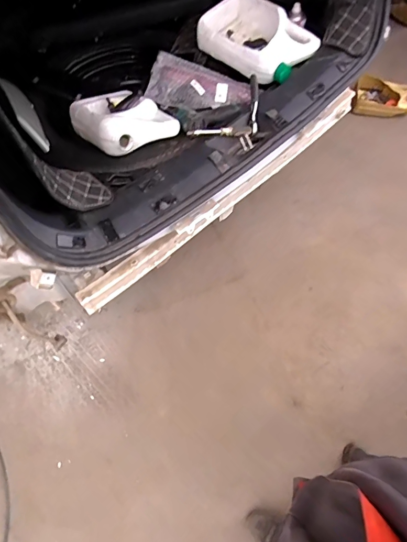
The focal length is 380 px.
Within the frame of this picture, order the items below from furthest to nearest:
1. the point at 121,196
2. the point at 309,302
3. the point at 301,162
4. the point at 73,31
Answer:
the point at 301,162 > the point at 309,302 > the point at 73,31 > the point at 121,196

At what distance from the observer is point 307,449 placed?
1.312 meters

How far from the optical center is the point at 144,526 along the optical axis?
119.9 centimetres

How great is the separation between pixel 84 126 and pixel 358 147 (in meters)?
1.489

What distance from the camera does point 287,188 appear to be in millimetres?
1731

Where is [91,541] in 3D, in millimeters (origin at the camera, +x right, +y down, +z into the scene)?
(-365, 881, 1171)

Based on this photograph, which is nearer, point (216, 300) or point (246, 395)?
point (246, 395)

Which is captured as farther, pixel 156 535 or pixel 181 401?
pixel 181 401

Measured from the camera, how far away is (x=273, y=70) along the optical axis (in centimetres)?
110.4

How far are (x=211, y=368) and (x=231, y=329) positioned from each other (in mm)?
174

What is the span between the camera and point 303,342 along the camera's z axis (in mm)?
1495

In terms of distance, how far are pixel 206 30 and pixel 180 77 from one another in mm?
147

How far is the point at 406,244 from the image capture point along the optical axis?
5.701ft

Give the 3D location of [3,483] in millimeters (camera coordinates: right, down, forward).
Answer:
(-693, 738, 1261)

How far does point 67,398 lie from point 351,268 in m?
1.266

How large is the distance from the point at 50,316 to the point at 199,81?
1.076 m

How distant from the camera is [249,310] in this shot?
5.023 feet

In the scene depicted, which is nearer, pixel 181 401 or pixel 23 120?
pixel 23 120

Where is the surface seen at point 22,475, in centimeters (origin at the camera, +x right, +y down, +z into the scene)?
(-63.0, 71.4, 126.8)

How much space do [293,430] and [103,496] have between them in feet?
2.303

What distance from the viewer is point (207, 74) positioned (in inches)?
46.07

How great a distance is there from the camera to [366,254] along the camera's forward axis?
1.673 m

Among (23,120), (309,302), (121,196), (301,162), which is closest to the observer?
(121,196)
